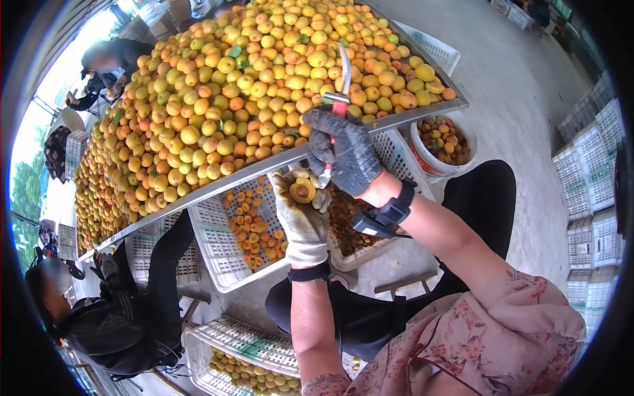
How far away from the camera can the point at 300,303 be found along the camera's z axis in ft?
0.942

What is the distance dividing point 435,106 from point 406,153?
0.198 meters

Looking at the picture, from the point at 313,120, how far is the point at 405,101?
0.298 m

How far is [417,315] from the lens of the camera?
1.114 ft

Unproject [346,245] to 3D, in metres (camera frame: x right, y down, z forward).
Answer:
(0.096, 0.217, 0.742)

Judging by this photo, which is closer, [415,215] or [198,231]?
[415,215]

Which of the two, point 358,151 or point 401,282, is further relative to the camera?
point 401,282

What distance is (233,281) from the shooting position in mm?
624

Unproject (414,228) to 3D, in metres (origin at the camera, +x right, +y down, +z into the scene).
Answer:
(0.134, 0.058, 0.269)

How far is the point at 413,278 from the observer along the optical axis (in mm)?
701

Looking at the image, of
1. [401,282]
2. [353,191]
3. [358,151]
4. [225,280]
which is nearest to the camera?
[358,151]

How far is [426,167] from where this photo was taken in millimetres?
655

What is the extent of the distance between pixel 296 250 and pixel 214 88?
0.459 meters

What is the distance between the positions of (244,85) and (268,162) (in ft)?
0.732

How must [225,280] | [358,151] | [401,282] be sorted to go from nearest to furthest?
[358,151]
[225,280]
[401,282]

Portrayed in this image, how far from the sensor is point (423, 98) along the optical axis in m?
0.406

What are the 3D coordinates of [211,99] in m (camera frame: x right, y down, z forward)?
(-0.289, -0.234, 0.440)

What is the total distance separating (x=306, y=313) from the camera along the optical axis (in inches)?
11.05

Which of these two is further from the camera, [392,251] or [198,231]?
[392,251]

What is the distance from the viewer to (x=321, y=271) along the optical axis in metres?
0.298

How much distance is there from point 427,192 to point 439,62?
2.614 feet

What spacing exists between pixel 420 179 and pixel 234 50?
2.136 ft

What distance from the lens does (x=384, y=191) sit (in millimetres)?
253
